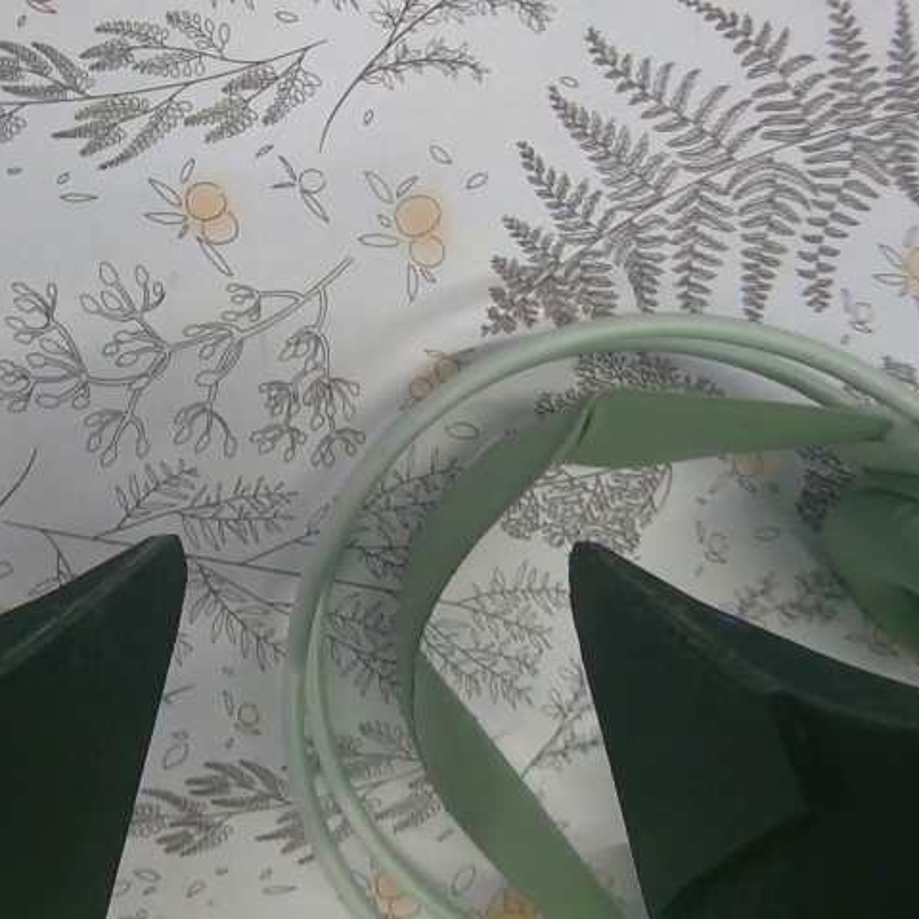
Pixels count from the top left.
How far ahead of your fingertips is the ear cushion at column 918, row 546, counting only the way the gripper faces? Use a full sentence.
Looking down the gripper's axis, the fingertips are behind the ear cushion at column 918, row 546 by 1.9 cm.
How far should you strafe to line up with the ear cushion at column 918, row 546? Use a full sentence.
Measured left/right from the fingertips, the ear cushion at column 918, row 546 sits 13.2 cm right.
